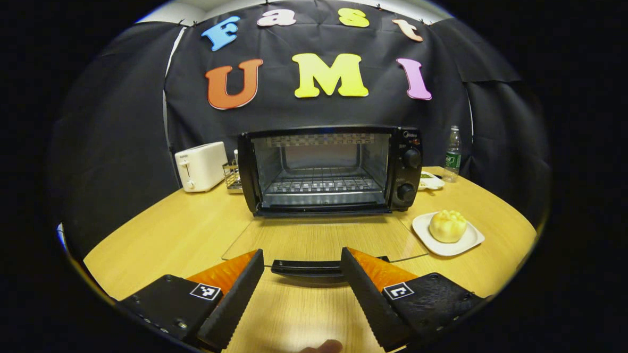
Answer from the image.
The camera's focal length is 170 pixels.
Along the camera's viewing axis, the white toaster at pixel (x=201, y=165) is 419 mm out.
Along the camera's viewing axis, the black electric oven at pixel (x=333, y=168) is 471 mm out.
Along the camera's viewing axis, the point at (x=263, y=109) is 638 mm out.
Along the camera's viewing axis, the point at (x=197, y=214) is 320 mm out.
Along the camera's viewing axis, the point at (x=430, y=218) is 262 mm out.
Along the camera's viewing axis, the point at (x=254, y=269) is 108 mm out.
